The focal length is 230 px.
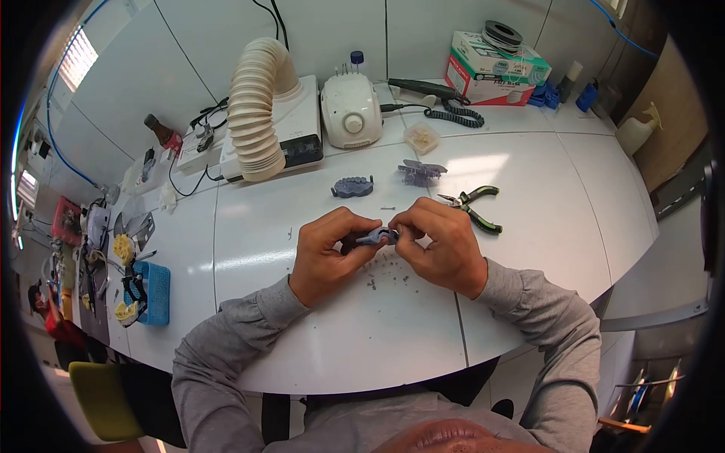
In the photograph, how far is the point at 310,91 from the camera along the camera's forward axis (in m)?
0.386

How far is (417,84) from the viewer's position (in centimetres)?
41.0

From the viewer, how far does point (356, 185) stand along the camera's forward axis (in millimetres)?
363

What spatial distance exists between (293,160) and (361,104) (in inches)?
5.82

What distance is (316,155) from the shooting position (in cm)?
36.7

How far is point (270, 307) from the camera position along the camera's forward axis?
10.54 inches

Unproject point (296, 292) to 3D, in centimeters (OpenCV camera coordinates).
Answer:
(-8.6, 9.2, 27.2)

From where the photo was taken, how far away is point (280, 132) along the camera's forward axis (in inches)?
14.16

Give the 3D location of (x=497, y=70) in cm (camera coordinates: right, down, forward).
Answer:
(25.7, -28.9, 32.6)

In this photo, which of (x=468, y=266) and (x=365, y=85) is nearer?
(x=468, y=266)

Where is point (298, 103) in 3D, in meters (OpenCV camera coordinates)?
(-0.122, -0.211, 0.374)

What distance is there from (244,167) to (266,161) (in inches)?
1.33

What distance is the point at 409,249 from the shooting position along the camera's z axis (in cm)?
26.3

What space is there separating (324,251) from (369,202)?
0.139 m

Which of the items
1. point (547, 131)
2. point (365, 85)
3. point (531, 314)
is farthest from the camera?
point (547, 131)

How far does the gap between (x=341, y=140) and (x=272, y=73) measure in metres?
0.179

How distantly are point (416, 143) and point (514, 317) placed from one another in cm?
31.7

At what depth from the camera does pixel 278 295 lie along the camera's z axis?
276 millimetres

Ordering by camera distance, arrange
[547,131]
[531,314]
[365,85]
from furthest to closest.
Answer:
1. [547,131]
2. [365,85]
3. [531,314]

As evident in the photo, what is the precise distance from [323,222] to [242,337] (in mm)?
195

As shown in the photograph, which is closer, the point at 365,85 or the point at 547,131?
the point at 365,85

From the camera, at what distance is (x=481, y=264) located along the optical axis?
25.1cm
